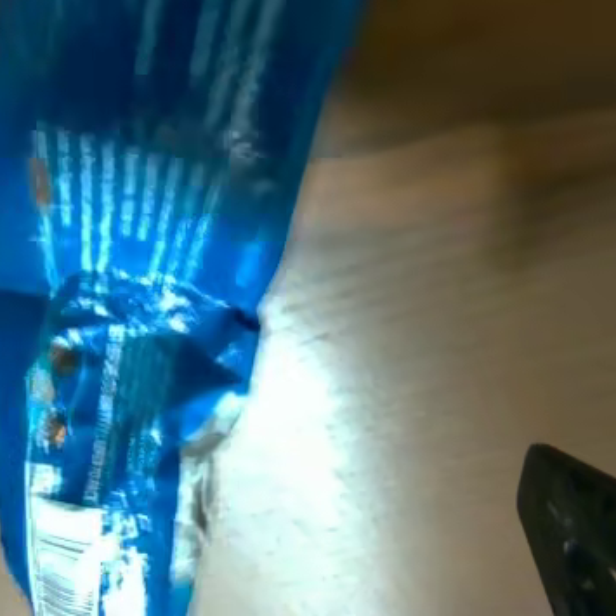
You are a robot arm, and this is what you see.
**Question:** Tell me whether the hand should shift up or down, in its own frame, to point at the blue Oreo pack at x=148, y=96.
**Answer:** It's up in the gripper's frame.

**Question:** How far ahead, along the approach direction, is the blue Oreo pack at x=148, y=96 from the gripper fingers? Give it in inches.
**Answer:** I'd say 0.8in.

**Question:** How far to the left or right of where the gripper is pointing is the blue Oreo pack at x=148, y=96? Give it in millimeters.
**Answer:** It's 12mm to the left.

